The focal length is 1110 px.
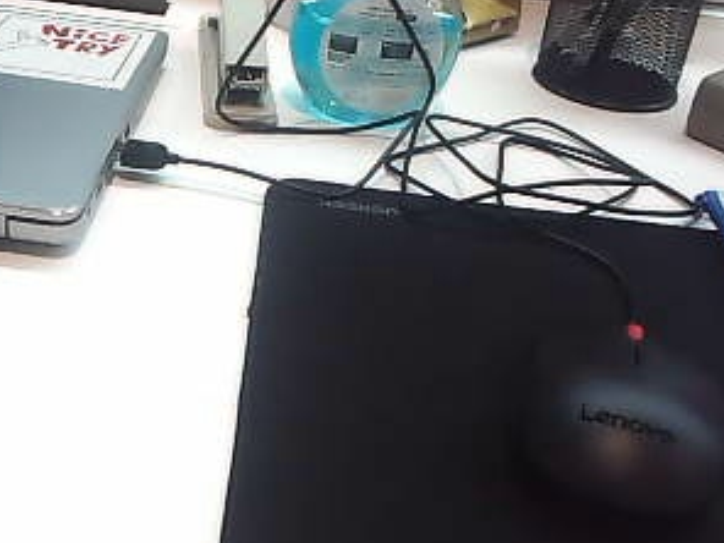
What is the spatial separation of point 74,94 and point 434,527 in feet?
0.951

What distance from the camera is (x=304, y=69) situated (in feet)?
1.899

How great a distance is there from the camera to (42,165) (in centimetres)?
45.0

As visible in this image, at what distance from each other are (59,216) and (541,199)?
0.784 ft

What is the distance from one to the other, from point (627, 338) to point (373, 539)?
0.121m

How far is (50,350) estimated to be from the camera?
0.377 meters

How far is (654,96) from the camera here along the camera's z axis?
67.6 centimetres

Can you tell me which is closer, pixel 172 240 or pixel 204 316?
pixel 204 316

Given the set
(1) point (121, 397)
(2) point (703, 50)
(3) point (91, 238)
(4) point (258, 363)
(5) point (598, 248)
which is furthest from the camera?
(2) point (703, 50)

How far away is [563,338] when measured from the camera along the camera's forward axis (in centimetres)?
38.8

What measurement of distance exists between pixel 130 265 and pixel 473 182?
0.630ft

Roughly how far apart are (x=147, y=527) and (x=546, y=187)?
30.9cm

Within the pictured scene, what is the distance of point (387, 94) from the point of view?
0.581 metres

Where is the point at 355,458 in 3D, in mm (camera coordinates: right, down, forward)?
(-2, 59, 353)

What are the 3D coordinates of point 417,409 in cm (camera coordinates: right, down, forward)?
(1.8, 4.6, 38.0)

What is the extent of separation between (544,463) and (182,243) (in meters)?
0.183

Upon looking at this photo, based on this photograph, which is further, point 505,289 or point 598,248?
point 598,248

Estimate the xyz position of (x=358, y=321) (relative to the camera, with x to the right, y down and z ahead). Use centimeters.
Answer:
(-0.1, 1.9, 42.2)

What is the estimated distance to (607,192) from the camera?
1.862 feet

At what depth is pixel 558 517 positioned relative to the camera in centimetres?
34.6

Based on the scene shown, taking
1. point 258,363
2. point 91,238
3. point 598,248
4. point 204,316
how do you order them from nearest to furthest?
point 258,363 < point 204,316 < point 91,238 < point 598,248

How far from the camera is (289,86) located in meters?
0.608

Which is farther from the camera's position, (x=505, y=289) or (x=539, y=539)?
(x=505, y=289)
